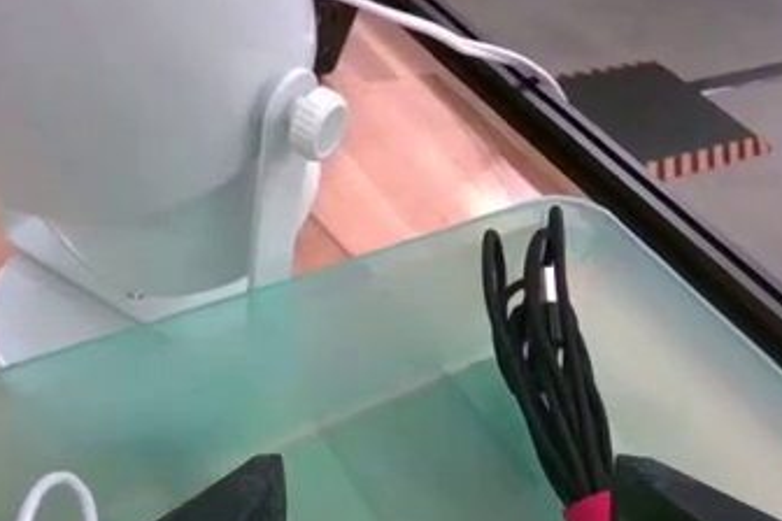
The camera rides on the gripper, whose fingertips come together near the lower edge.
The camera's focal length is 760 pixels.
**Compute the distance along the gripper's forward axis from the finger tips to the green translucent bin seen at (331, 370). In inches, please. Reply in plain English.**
Along where the gripper points, the separation between its tips and the green translucent bin seen at (331, 370) is 5.5 in.

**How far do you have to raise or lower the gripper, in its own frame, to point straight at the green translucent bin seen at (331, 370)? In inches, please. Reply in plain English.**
The TCP, moving up or down in the end effector's frame to center on the green translucent bin seen at (331, 370), needs to go 1.4 in down.

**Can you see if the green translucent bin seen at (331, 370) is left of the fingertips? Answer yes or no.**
Yes

